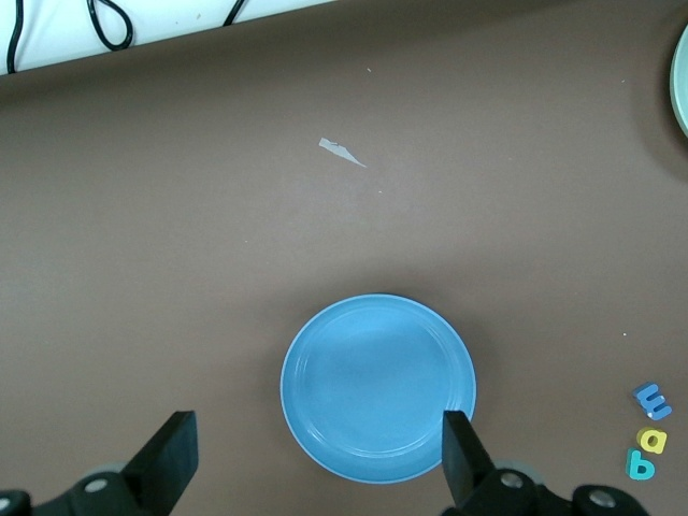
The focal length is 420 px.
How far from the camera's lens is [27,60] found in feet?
1.457

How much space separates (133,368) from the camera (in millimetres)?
454

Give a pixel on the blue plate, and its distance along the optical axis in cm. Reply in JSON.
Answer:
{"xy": [377, 386], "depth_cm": 44.0}

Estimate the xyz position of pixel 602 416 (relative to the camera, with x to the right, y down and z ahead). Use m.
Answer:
(0.272, 0.164, 0.440)

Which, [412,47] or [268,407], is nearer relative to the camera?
[412,47]

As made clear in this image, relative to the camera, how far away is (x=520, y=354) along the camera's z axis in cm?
43.9

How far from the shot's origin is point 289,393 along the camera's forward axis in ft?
1.415

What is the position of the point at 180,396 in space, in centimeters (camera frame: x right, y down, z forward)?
(-18.3, 14.6, 45.4)

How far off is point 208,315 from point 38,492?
0.930 ft

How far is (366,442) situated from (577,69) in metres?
0.445

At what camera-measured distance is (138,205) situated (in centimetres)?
44.3

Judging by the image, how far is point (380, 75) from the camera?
1.402 ft

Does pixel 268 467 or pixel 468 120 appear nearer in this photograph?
pixel 468 120

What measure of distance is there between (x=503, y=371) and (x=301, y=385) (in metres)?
0.215

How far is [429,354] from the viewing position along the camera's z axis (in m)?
0.435

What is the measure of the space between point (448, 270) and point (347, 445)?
0.705 ft

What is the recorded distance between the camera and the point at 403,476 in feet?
1.397
